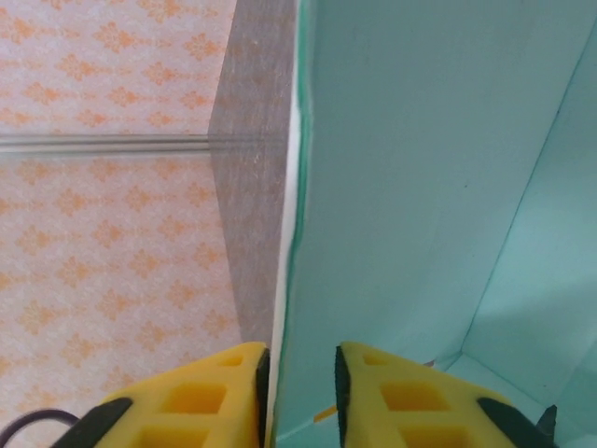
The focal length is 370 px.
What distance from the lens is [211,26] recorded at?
0.543m

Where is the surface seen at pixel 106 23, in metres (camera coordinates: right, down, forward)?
(-0.273, -0.275, 0.504)

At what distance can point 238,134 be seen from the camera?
0.552 metres

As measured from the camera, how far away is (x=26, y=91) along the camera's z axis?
1.955ft

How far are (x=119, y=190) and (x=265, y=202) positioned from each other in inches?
17.60

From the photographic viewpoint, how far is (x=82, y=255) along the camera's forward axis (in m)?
0.695

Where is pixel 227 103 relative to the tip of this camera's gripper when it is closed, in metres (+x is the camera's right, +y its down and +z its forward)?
(-0.125, -0.230, 0.508)

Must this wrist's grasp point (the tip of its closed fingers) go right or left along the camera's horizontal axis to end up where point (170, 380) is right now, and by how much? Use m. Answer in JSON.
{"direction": "left", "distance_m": 0.026}

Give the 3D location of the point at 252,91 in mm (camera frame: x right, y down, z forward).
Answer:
(-64, -166, 467)

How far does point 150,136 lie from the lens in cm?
78.5

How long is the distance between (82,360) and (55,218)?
0.894 ft

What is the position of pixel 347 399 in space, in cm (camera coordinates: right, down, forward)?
(0.9, 3.6, 7.4)

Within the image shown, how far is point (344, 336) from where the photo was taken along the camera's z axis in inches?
4.32

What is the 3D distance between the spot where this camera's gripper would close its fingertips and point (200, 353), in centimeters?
68.6

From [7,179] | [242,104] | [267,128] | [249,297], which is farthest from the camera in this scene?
[7,179]

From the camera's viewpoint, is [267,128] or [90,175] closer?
[267,128]

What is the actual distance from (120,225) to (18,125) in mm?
254

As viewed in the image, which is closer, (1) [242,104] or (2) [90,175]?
(1) [242,104]

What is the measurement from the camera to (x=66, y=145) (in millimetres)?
728

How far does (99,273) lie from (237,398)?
2.424 ft

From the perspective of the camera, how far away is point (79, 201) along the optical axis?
0.723 meters

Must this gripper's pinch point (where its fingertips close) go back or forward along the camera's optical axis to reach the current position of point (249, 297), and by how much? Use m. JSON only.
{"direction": "forward", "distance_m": 0.494}

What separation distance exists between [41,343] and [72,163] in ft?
1.146

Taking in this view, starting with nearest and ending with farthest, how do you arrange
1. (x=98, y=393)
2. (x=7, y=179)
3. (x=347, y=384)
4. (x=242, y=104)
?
(x=347, y=384)
(x=242, y=104)
(x=98, y=393)
(x=7, y=179)

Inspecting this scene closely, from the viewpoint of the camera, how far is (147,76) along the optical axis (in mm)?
618

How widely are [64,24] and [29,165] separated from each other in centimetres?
34.4

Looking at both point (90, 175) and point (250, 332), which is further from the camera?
point (90, 175)
